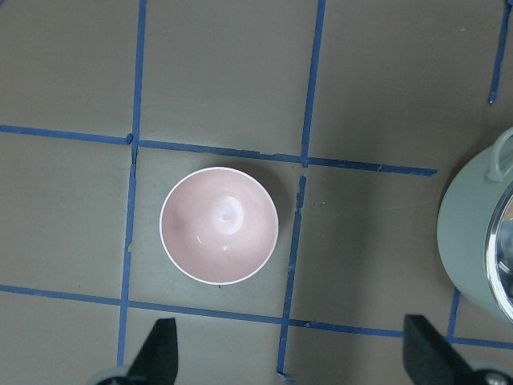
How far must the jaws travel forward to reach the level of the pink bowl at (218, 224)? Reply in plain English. The approach depth from the fingertips to the pink bowl is about 360 mm.
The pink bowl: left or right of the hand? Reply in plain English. From the hand's current position, the pink bowl is to the left.
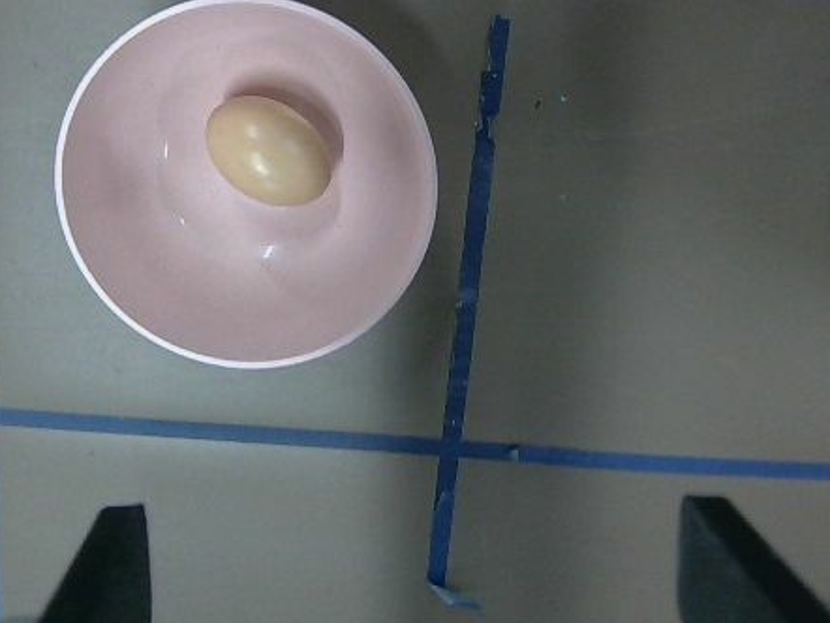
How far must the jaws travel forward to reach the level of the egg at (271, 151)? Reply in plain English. The approach depth from the fingertips to the egg at (271, 151) is about 183 mm.
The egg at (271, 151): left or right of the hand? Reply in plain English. From the hand's current position, the egg at (271, 151) is to the left.
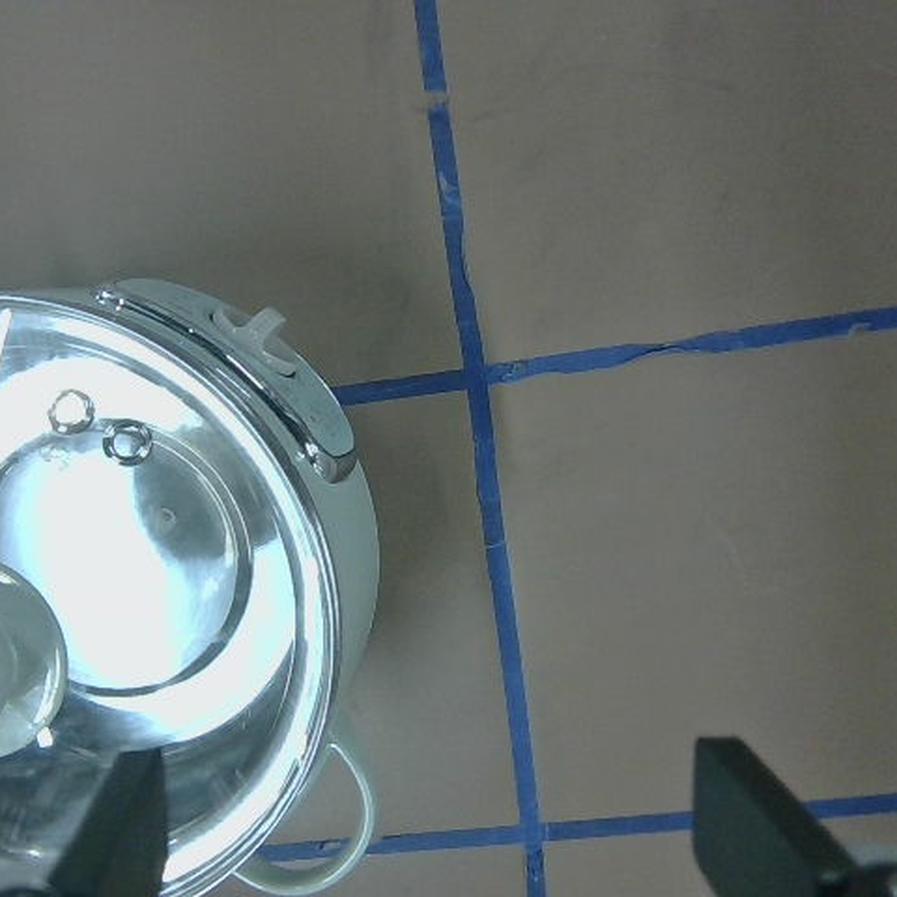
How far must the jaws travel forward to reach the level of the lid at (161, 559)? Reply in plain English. The approach depth from the fingertips to the lid at (161, 559) is about 240 mm.
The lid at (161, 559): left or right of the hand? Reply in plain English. From the hand's current position, the lid at (161, 559) is to the left.
